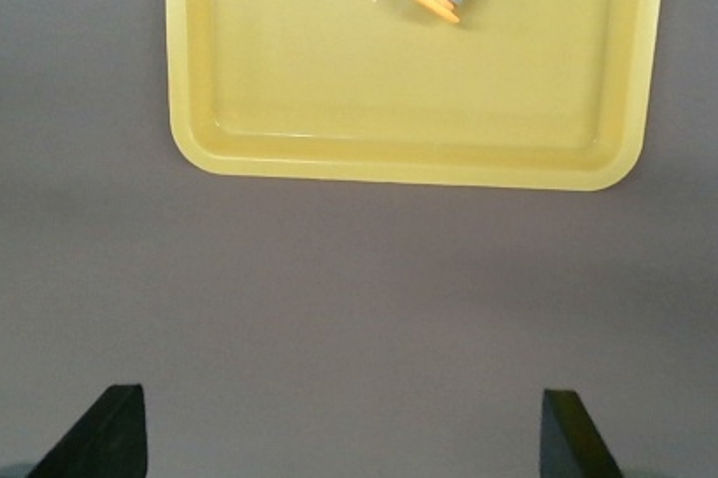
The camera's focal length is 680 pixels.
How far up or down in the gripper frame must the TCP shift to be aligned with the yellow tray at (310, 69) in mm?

86 mm up

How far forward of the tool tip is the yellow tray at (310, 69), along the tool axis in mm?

349 mm

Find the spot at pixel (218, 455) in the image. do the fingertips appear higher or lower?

higher

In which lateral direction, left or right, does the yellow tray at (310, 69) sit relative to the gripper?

left

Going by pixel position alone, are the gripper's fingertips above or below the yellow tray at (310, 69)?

below

